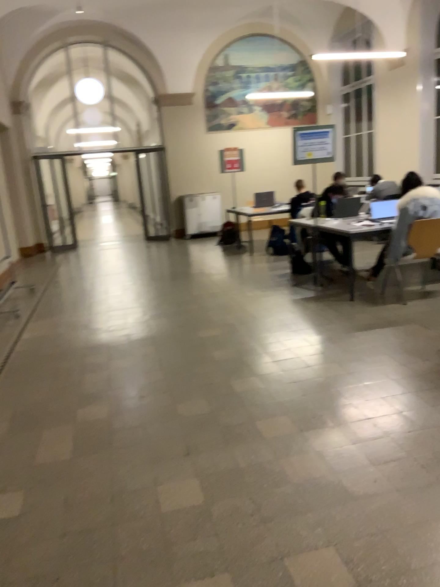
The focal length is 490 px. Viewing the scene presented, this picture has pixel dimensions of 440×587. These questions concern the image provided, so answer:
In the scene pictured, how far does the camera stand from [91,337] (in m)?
4.55

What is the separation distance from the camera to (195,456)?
2.48 meters

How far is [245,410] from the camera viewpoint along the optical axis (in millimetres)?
2928

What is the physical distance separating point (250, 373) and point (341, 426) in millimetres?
945

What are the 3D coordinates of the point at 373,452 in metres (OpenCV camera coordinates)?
(0.75, 0.80, 2.38)

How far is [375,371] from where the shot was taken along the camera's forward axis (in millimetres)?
3303

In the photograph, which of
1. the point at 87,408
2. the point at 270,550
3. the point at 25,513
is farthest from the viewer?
the point at 87,408

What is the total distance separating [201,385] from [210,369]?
28 centimetres

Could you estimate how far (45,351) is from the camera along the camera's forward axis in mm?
4293

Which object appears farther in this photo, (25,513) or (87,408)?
(87,408)

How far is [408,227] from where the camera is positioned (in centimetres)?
482

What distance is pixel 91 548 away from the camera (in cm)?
192

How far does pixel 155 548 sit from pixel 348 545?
0.72 metres

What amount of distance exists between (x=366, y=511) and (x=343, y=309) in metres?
2.91

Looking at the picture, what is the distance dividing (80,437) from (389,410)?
1.75m

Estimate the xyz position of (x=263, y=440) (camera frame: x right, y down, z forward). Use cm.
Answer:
(23, 80, 257)

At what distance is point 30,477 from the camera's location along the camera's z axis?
2.44 m

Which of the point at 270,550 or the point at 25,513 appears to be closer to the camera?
the point at 270,550

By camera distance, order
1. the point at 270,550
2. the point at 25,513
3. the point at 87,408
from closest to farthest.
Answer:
1. the point at 270,550
2. the point at 25,513
3. the point at 87,408

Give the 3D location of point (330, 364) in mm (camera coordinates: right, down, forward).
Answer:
(790, 551, 3494)

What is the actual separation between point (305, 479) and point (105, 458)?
3.35 ft

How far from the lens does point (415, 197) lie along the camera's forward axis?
15.8ft
